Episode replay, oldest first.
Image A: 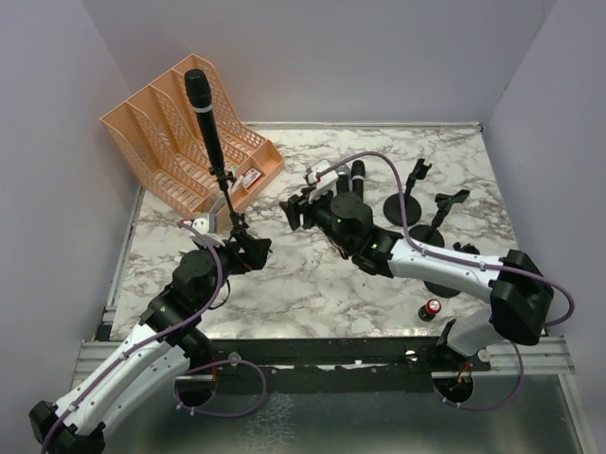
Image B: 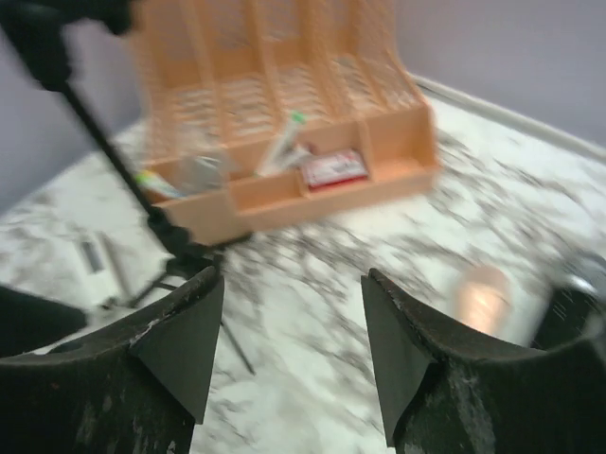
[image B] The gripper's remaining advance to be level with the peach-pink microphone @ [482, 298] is 3.5 inches.
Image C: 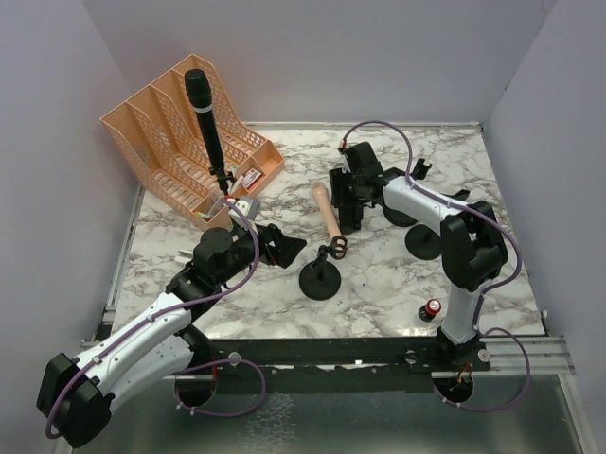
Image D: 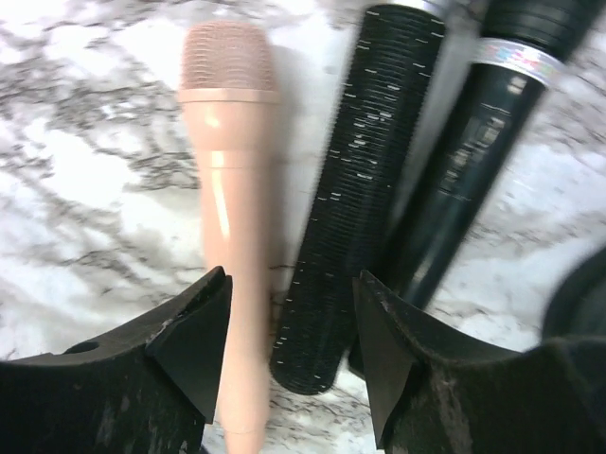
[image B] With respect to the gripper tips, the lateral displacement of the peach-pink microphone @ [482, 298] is 6.6 inches to the right.
